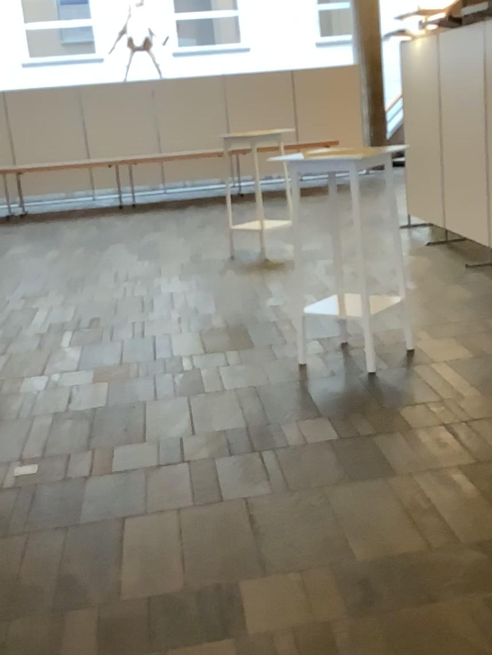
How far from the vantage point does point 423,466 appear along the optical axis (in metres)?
3.64

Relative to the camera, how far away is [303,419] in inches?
170

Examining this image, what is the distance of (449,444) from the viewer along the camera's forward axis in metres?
3.81

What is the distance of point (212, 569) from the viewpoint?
3.03 metres

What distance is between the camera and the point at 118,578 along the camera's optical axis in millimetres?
3043

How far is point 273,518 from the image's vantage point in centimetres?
335

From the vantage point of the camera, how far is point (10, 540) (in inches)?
134

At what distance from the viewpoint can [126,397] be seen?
15.9 feet

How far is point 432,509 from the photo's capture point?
3265 mm

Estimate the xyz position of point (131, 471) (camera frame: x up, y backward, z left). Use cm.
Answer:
(-61, -392, 48)

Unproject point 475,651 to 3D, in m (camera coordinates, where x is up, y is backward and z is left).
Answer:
(-0.87, -2.44, -0.62)
